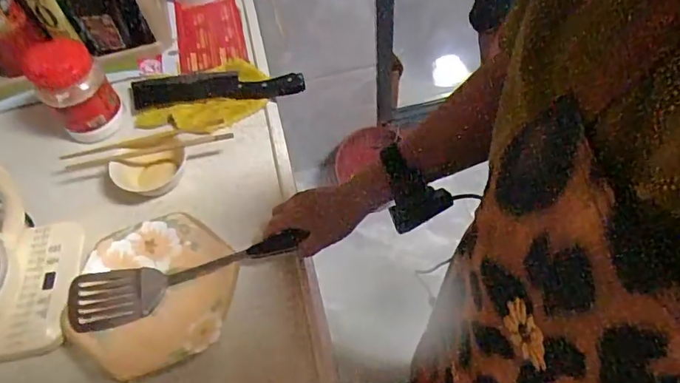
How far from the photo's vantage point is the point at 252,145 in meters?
0.741

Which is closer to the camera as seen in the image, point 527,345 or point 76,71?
point 527,345

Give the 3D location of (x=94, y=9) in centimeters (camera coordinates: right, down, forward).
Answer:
(-40.8, -30.3, 79.3)

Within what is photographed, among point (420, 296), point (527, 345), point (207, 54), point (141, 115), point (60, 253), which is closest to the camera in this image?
point (527, 345)

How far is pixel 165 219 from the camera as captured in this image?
2.069 ft

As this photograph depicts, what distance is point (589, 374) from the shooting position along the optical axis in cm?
21.7

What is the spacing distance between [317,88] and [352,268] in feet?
1.783

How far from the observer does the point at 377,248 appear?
4.512ft

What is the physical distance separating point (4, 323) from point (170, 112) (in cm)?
36.1

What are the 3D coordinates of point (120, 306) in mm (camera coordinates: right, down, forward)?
(-267, 140, 581)

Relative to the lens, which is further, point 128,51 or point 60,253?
point 128,51

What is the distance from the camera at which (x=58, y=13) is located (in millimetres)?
797

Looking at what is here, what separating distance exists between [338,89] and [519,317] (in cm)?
124.9

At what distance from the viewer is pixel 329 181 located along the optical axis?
63.07 inches

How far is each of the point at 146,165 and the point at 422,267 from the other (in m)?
0.897

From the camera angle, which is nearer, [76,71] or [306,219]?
[306,219]

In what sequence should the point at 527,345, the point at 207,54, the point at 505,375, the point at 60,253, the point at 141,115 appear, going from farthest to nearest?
the point at 207,54 > the point at 141,115 > the point at 60,253 > the point at 505,375 > the point at 527,345

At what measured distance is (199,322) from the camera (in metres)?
0.563

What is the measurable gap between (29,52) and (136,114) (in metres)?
0.169

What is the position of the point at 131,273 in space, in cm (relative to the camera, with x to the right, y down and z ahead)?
(-26.6, 10.4, 60.7)

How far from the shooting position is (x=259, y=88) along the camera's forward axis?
29.77 inches

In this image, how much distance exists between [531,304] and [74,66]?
700 millimetres

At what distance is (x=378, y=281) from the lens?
1397mm
